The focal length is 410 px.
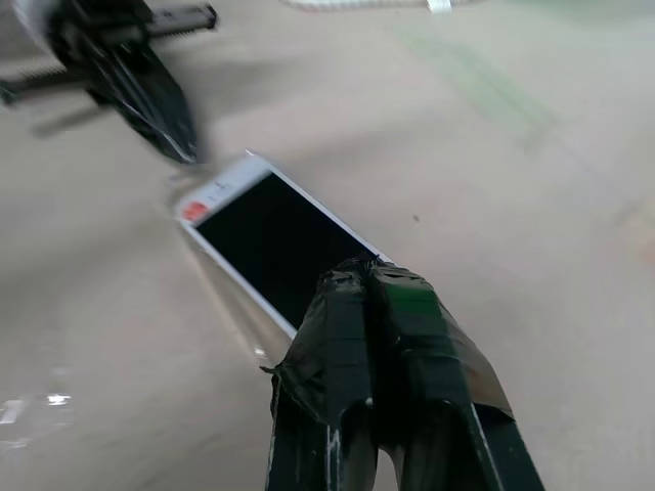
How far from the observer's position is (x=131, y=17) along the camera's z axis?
21.0 cm

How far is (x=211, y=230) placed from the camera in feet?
0.646

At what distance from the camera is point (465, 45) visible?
12.19 inches

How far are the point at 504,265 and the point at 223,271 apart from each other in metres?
0.138

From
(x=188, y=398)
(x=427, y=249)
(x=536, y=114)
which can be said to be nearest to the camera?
(x=188, y=398)

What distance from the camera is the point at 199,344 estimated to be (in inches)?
6.63

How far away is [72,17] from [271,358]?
190 mm

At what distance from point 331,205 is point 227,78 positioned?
4.67 inches

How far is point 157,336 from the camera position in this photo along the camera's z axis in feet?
0.550

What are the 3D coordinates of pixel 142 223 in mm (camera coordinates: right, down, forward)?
(-88, -11, 196)

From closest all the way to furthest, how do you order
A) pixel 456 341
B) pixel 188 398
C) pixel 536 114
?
1. pixel 456 341
2. pixel 188 398
3. pixel 536 114

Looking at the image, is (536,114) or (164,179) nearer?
(164,179)

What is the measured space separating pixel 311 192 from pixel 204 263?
0.218 feet

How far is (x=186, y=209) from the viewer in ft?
0.664

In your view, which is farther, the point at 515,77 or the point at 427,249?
the point at 515,77

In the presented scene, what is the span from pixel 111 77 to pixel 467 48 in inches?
9.92

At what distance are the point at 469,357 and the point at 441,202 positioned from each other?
0.556ft

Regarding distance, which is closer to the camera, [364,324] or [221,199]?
[364,324]

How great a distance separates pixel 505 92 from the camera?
285 mm

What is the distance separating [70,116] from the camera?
0.229m

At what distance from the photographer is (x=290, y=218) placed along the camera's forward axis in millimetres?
204

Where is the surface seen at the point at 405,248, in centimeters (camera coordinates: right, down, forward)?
(4.1, 0.2, 20.1)

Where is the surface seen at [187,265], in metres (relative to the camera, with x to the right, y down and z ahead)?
(-0.063, 0.010, 0.187)
